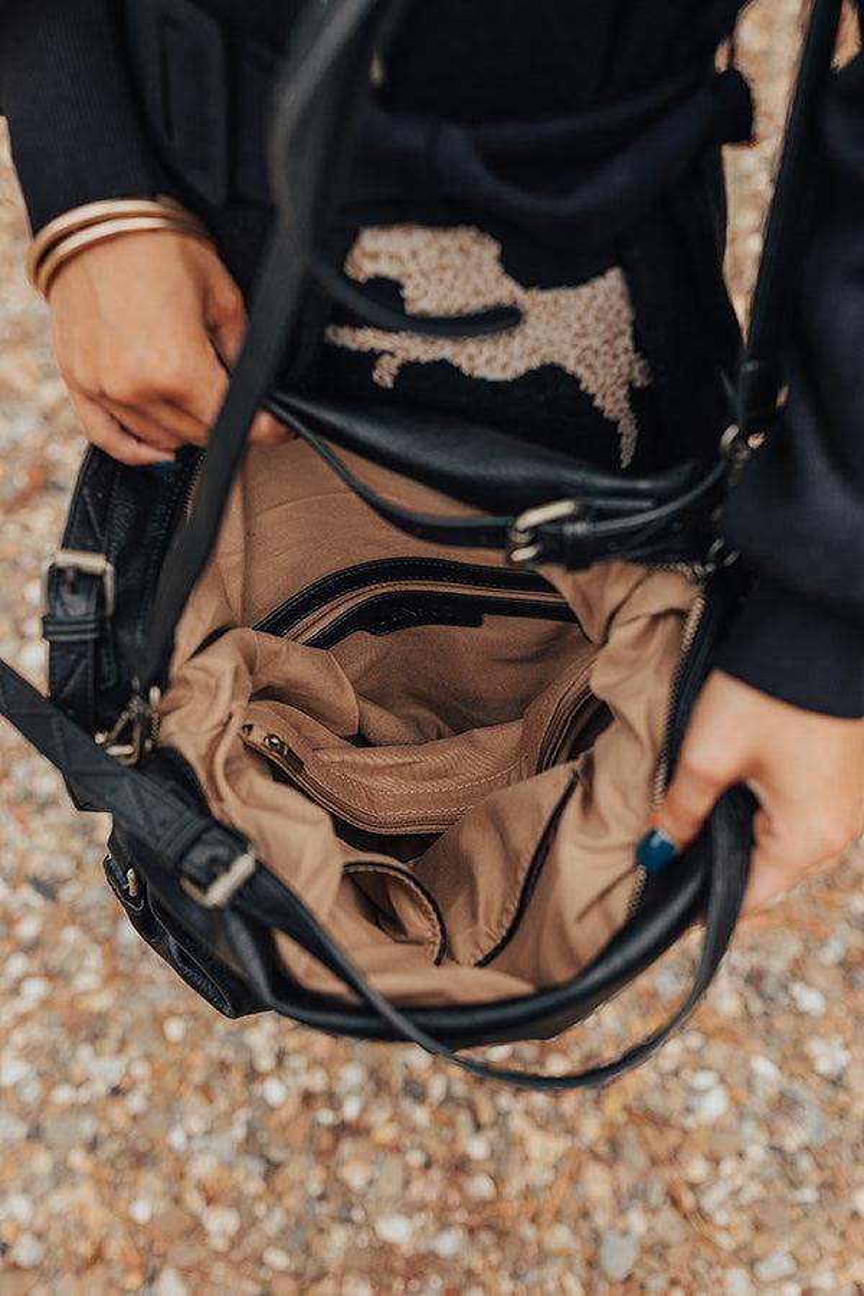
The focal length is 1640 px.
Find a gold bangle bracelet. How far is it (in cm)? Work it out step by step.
Location: (107, 235)
Edge pixels: (39, 264), (199, 221)
Span in the image = sqrt((199 - 39)^2 + (264 - 221)^2) = 166 px
Physical span ≈ 6.5 cm
Depth = focal length * physical span / span in the image = 1640 * 6.5 / 166 = 64.2 cm
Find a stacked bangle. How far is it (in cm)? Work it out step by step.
Location: (102, 231)
Edge pixels: (28, 254), (185, 208)
Span in the image = sqrt((185 - 28)^2 + (254 - 208)^2) = 164 px
Physical span ≈ 6.5 cm
Depth = focal length * physical span / span in the image = 1640 * 6.5 / 164 = 65.0 cm
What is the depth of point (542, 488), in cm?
67.2
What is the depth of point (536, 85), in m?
0.597
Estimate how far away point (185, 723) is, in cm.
73.3
